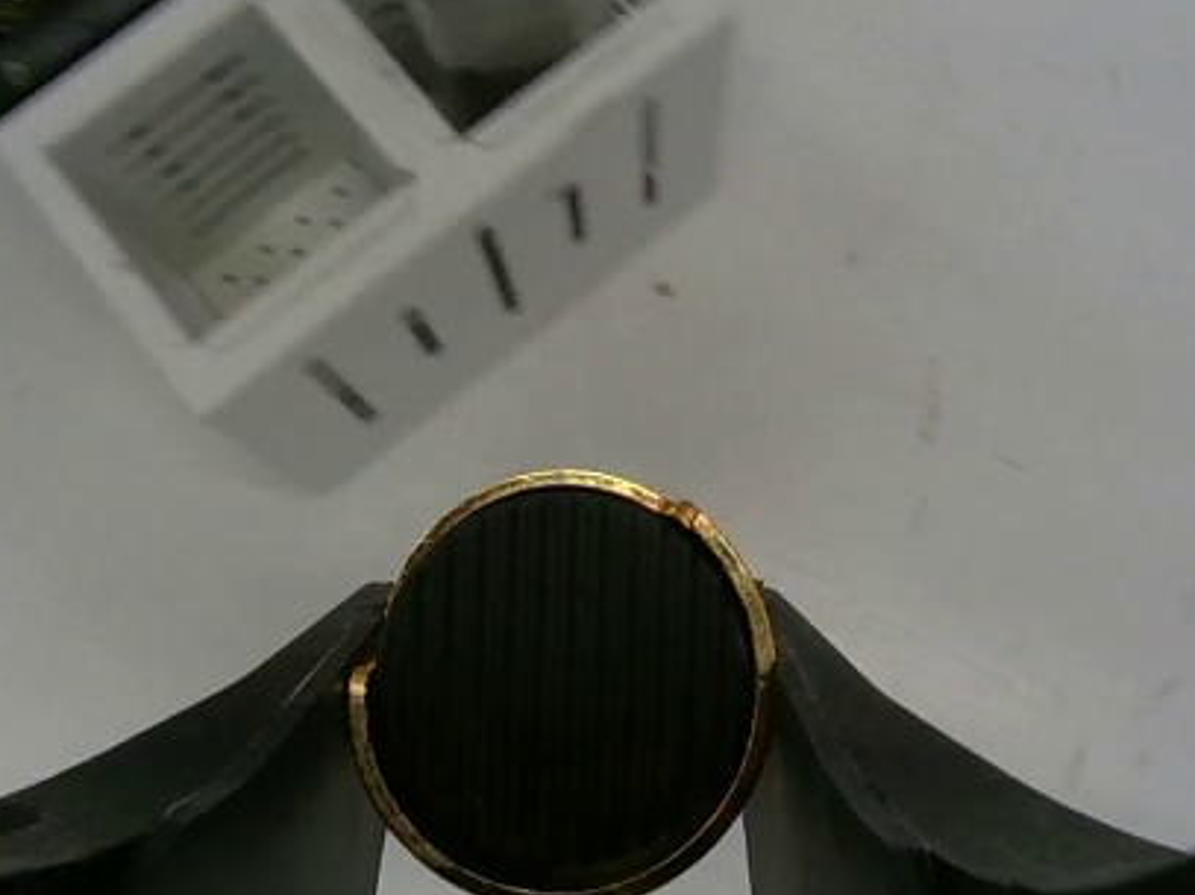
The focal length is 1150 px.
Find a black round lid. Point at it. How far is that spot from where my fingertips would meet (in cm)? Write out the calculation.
Where the fingertips would meet: at (574, 606), depth: about 14.9 cm
Black round lid: at (559, 696), depth: about 11.6 cm
Ahead = object depth - fingertip depth = 11.6 - 14.9 = -3.3 cm
Right of the fingertips: about 0.0 cm
Down from the fingertips: about 0.5 cm
Distance = sqrt(ahead^2 + right^2 + down^2) = sqrt((-3.3)^2 + 0.0^2 + 0.5^2) = 3.3 cm
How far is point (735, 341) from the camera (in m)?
0.444
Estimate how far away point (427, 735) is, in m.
0.116
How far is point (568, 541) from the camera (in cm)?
11.9
